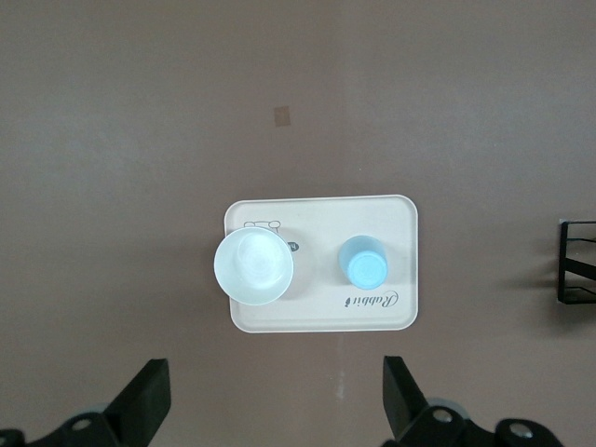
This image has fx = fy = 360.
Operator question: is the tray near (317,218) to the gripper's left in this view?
no

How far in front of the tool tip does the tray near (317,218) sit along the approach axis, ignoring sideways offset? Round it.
Roughly 0.42 metres ahead of the tips.

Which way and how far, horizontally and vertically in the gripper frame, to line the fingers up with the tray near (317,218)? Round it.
Shift 0.04 metres to the right and 0.04 metres up.

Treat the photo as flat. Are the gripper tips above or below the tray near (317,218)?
The gripper tips appear below the tray near (317,218) in the photo.

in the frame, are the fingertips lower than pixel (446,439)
No.

